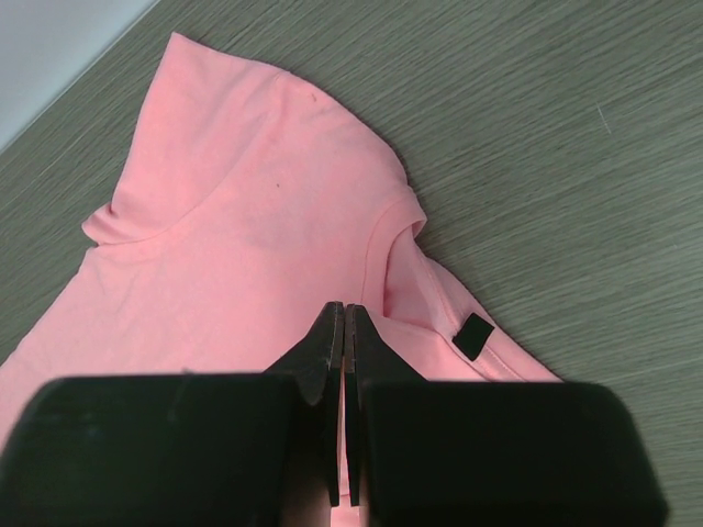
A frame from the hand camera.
Input: Are the camera and the surface at column 140, row 122 separated by more than 0.4 m?
A: No B: Yes
Output: A
Input: Are the camera and the surface at column 613, row 378 separated by more than 0.38 m?
A: Yes B: No
Output: B
Input: Are the camera and the surface at column 492, row 88 separated by more than 0.4 m?
A: No B: Yes
Output: A
